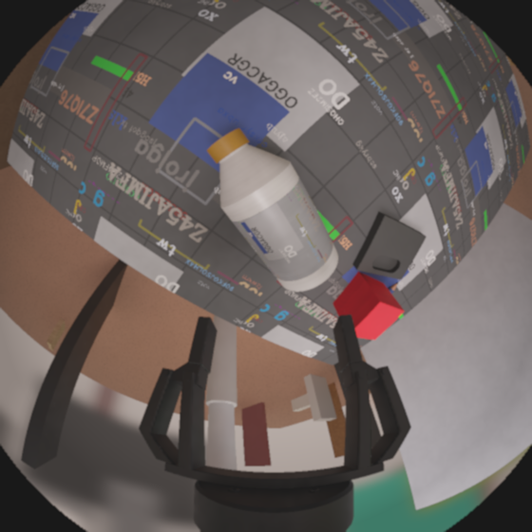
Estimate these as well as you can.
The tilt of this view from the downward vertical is 34 deg.
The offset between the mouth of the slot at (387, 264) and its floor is 0.8 centimetres.
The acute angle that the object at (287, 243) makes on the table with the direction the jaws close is 60 deg.
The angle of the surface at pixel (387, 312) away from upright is 90 deg.
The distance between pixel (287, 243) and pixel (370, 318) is 15.3 centimetres.
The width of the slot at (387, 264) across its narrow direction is 2.2 centimetres.
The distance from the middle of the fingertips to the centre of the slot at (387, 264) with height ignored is 16.5 centimetres.
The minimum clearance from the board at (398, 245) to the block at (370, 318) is 0.8 centimetres.
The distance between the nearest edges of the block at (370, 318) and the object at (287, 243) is 7.9 centimetres.
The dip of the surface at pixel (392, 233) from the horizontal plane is 0 deg.
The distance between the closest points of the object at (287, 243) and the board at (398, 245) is 5.7 centimetres.
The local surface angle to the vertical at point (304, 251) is 80 deg.
